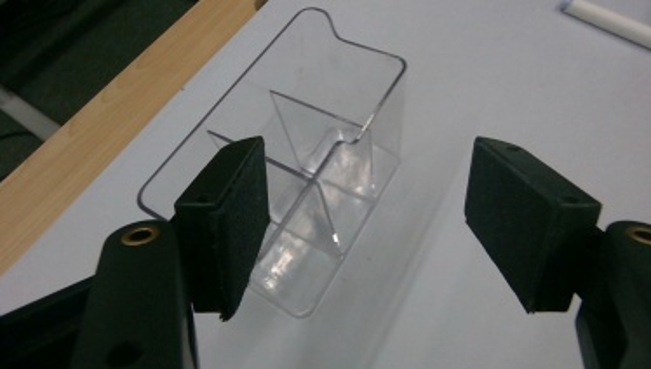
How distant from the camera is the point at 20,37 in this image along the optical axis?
1698 millimetres

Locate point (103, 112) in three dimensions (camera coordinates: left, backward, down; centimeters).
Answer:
(20.9, -36.3, -6.8)

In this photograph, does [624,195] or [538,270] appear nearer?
[538,270]

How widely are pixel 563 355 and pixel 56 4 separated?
2287mm

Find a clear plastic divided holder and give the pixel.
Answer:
(308, 157)

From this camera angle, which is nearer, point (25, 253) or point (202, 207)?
point (202, 207)

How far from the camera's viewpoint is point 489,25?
31.1 cm

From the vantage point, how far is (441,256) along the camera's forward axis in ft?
0.743

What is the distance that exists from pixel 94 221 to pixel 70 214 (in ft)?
0.075

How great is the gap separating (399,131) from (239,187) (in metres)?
0.163

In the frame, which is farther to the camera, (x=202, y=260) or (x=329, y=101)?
(x=329, y=101)

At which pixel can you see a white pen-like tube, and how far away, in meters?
(639, 32), 0.269 meters

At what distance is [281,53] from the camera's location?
0.198 m

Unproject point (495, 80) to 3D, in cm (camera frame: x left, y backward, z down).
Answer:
(-13.0, -28.3, -8.0)

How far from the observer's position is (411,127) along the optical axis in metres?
0.275

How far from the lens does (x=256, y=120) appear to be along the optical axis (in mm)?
203

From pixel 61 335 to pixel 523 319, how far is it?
0.211 m

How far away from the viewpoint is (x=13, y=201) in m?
0.329

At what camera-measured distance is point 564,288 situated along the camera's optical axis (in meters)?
0.077
